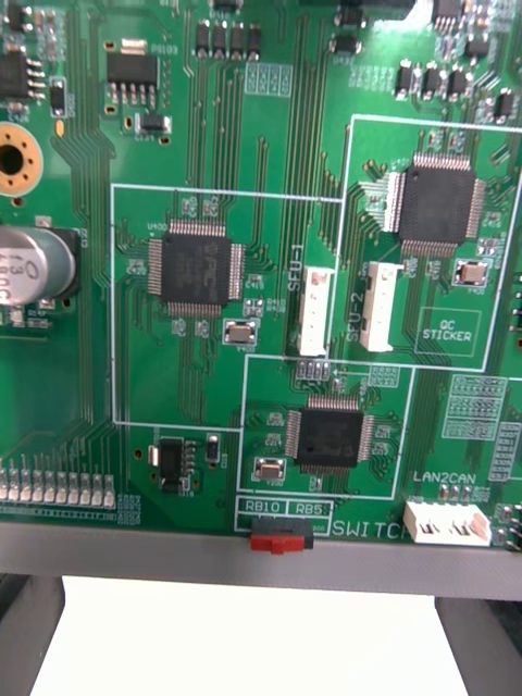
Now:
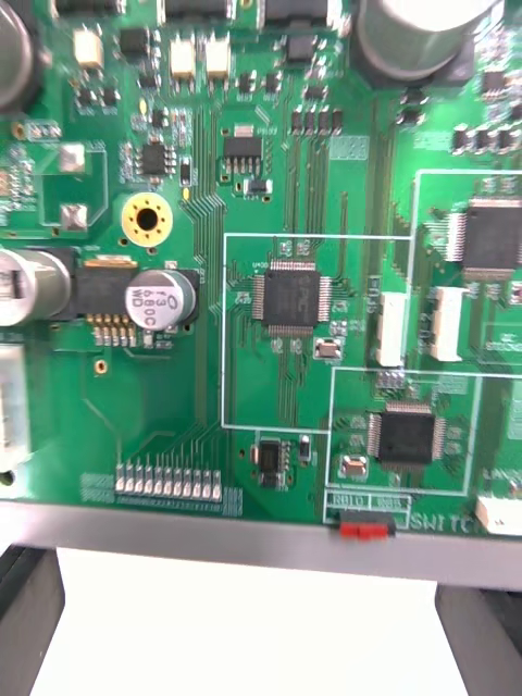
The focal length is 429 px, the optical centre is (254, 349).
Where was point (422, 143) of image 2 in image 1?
[359, 79]
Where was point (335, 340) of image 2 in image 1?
[249, 323]
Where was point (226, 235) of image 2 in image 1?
[114, 186]
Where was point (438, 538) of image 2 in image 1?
[362, 546]
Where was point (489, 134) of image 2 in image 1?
[439, 74]
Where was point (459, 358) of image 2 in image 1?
[392, 347]
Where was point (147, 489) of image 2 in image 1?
[24, 497]
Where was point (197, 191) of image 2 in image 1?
[74, 126]
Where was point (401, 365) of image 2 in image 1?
[325, 354]
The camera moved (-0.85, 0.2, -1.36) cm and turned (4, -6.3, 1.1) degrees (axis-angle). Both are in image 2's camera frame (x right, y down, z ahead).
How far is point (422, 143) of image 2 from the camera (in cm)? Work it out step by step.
Same point in image 1: (359, 79)
Lens distortion: small
With the camera's turn undone = (359, 79) rotated by (-4, 6.3, -1.1) degrees = (400, 109)
Shift in y = 109 − 143 = -34 px
Pixels from centre = 109 − 349 = -240 px
Depth = (focal length × move down − pixels from centre × move ahead) ÷ shift = (429 × 0.2 − (-240) × (-1.36)) ÷ (-34) = (85.8 − 326.4) ÷ (-34) = -240.6 ÷ (-34) = 7.1 cm
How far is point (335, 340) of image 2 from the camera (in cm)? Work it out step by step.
Same point in image 1: (249, 323)
Lens distortion: small
With the camera's turn undone = (249, 323) rotated by (-4, 6.3, -1.1) degrees = (296, 353)
Shift in x = 296 − 335 = -39 px
Pixels from centre = 296 − 254 = 42 px
Depth = (focal length × move right − pixels from centre × move ahead) ÷ shift = (429 × (-0.85) − 42 × (-1.36)) ÷ (-39) = (-364.65 − (-57.12)) ÷ (-39) = -307.53 ÷ (-39) = 7.9 cm
